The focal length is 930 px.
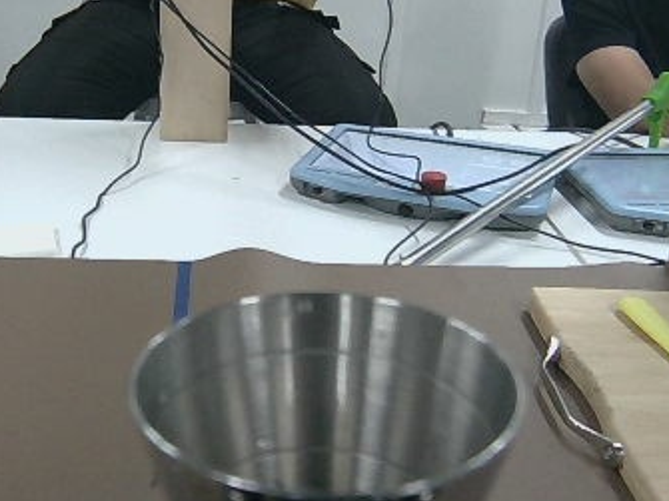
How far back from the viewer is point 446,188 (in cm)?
106.3

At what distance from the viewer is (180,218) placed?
101.8 centimetres

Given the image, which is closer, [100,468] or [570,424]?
[100,468]

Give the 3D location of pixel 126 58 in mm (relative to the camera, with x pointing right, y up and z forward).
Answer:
(-336, 311, 1467)

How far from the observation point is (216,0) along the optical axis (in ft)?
3.930

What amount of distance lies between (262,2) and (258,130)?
374mm

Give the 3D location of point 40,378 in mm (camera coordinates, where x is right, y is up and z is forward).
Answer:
(-170, -74, 531)

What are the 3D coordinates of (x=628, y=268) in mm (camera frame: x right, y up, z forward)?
(216, -12, 716)

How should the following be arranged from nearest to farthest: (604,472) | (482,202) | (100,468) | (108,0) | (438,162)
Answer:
1. (100,468)
2. (604,472)
3. (482,202)
4. (438,162)
5. (108,0)

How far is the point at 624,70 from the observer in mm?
1483

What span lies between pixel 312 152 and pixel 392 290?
20.56 inches

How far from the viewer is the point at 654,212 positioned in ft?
3.474

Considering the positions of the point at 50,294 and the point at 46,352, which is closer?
the point at 46,352

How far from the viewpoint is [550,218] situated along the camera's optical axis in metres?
1.093

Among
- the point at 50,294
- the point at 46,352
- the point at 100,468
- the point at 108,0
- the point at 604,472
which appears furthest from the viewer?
the point at 108,0

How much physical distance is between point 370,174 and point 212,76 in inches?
11.57

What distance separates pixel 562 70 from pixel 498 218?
653mm

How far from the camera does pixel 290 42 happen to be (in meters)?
1.532

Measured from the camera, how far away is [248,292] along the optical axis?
2.113 feet

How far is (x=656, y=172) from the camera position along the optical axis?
3.854 feet

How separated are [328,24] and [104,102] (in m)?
0.426

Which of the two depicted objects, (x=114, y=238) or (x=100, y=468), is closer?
(x=100, y=468)

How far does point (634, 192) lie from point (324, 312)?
91.3cm
